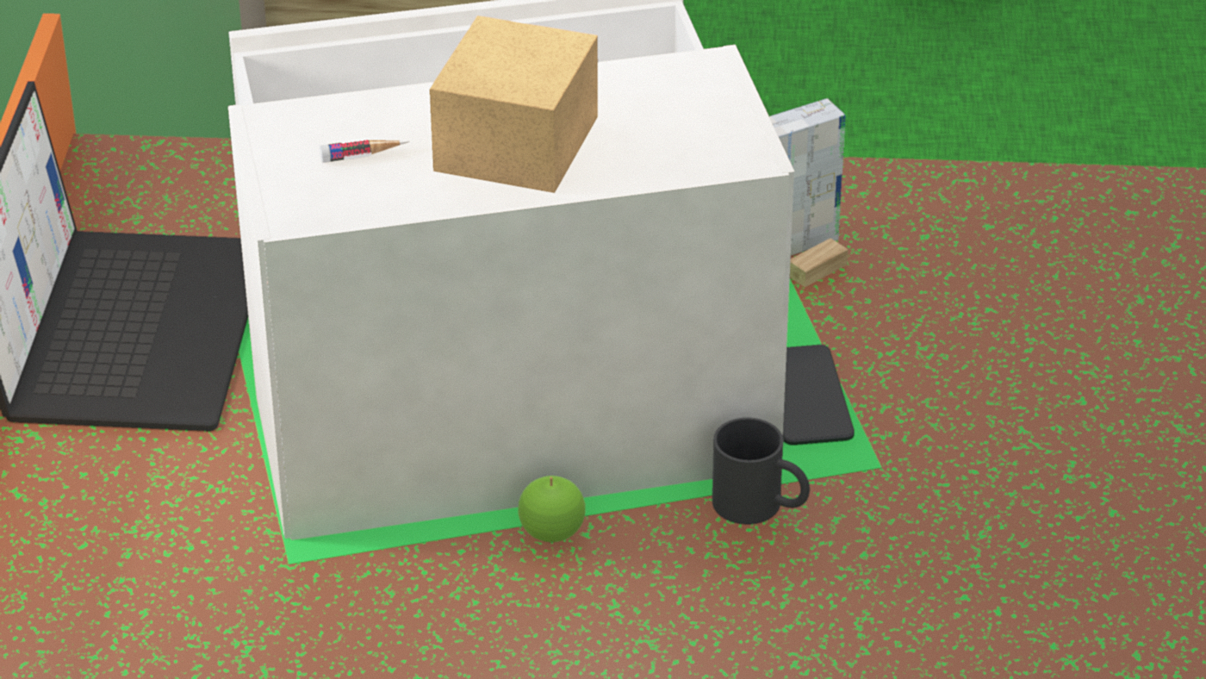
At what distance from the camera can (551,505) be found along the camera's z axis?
3005 millimetres

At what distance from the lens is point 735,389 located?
10.020 feet

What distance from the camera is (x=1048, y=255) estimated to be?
11.260 ft

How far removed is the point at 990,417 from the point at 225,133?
5.292 ft

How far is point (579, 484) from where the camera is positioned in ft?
10.130

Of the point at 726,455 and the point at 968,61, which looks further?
the point at 968,61

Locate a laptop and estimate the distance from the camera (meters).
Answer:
(107, 306), 3.341 meters

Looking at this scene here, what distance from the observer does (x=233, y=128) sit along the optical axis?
296.8cm

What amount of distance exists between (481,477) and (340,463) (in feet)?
0.490

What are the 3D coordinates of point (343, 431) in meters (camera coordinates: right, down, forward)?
(-0.259, 0.091, 2.978)

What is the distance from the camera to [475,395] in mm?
2987

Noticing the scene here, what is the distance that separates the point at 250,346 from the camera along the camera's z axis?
10.833 ft

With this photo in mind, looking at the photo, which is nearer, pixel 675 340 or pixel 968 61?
pixel 675 340

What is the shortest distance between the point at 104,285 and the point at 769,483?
83.1 centimetres

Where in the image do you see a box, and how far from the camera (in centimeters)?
(514, 103), 282.8 centimeters

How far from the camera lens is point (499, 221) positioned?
286.2 centimetres

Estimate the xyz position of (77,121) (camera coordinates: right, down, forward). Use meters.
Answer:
(-0.779, -0.324, 4.429)

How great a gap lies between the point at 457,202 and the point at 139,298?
62.2cm

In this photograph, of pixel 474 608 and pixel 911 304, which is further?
pixel 911 304
